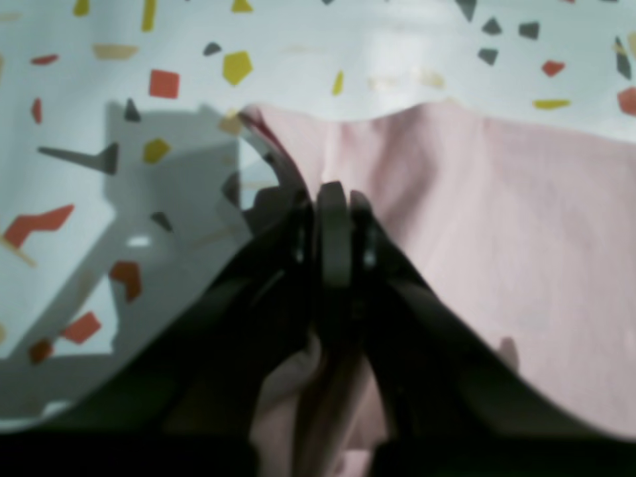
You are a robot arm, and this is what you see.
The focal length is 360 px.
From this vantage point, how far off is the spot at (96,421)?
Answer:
Around 49 mm.
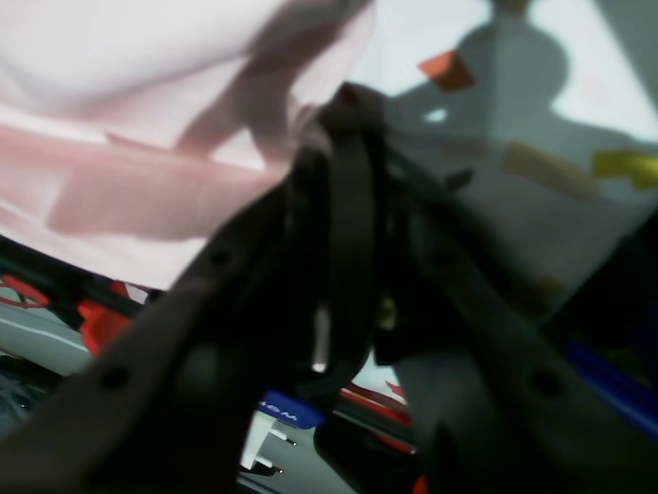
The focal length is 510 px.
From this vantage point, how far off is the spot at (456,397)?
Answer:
Around 75 mm.
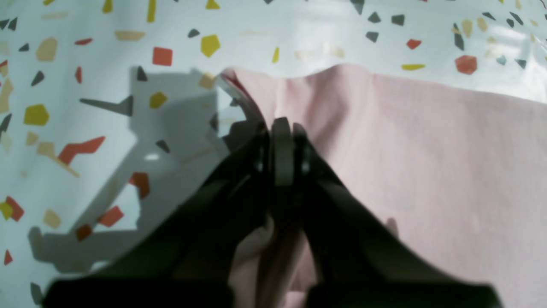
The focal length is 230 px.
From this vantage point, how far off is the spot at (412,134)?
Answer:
Around 146 mm.
